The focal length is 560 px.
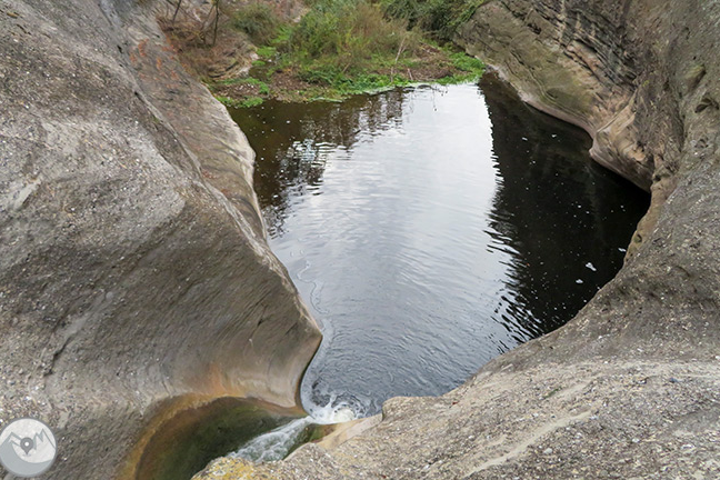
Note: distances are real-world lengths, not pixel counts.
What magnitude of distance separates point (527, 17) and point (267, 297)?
18.9 m

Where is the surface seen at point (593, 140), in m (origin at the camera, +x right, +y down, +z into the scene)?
(6.43, -2.74, 15.43)

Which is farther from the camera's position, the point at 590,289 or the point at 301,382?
the point at 590,289

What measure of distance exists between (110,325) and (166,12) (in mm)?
14265

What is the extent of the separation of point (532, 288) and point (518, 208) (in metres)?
3.10

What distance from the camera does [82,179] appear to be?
4.23m

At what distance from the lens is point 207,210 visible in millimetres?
5260

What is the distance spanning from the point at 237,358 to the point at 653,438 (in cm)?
419

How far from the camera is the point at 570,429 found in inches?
143

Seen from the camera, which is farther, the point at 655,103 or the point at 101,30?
the point at 655,103

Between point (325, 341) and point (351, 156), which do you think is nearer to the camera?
point (325, 341)

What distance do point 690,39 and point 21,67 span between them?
918 centimetres

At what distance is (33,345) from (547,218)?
10249 millimetres

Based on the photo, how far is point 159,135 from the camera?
576 centimetres

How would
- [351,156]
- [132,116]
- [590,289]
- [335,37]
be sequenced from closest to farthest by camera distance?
[132,116]
[590,289]
[351,156]
[335,37]

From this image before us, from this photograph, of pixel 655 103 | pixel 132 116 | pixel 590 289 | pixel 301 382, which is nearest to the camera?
pixel 132 116

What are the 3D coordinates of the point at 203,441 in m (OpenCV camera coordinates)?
(-1.39, 1.79, 4.98)

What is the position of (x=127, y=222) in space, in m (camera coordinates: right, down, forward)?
(-1.84, -0.14, 4.42)

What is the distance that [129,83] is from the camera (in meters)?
6.05

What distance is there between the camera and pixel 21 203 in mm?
3743

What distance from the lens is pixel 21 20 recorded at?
5.07 m

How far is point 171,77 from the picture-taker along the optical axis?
11954 millimetres

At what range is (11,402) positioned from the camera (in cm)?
338
